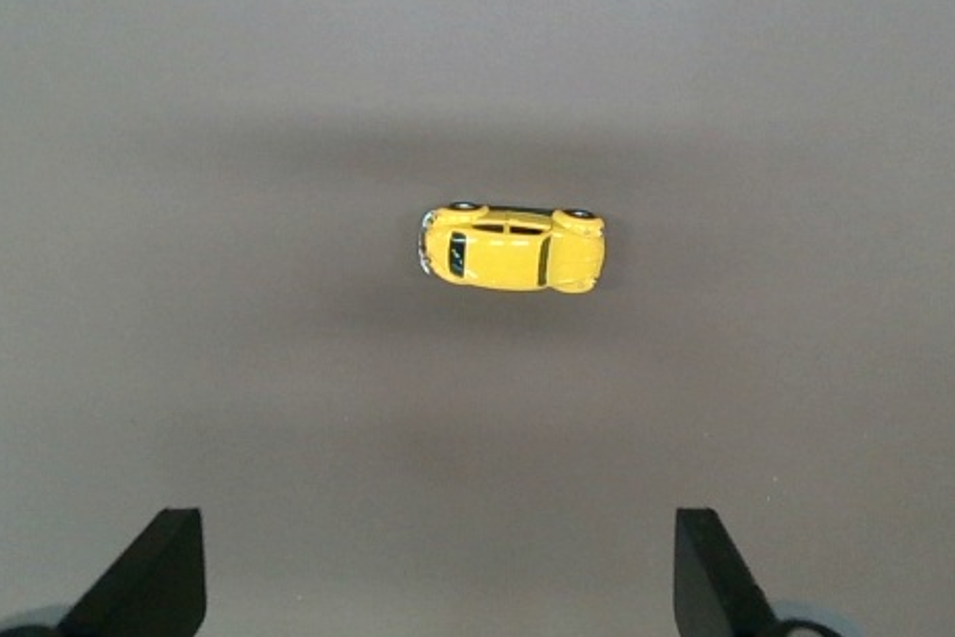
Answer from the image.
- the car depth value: 452mm.
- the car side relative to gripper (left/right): Right.
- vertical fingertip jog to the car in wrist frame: 22mm up.
